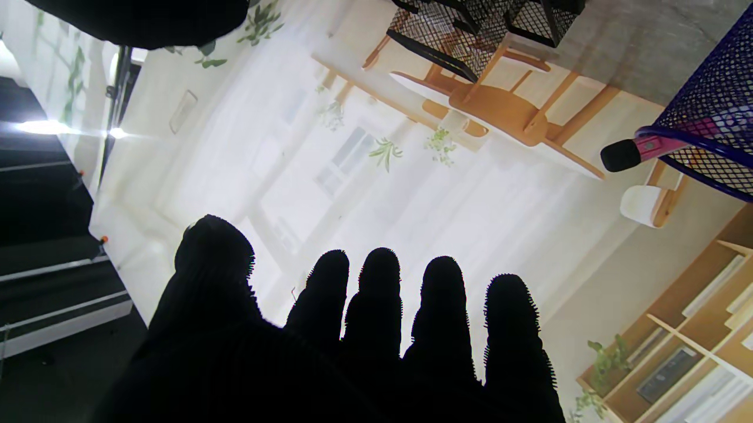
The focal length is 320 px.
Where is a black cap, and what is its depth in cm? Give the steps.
Position in the image: (620, 154)
Edge pixels: (616, 142), (625, 169)
Apparent size = sqrt((625 - 616)**2 + (169 - 142)**2) = 28 px
Actual size ~ 1.7 cm
Distance from the camera = focal length * actual size / apparent size = 320 * 1.7 / 28 = 19.4 cm
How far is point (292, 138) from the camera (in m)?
0.78
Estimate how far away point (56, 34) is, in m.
1.44
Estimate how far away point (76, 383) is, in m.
2.37
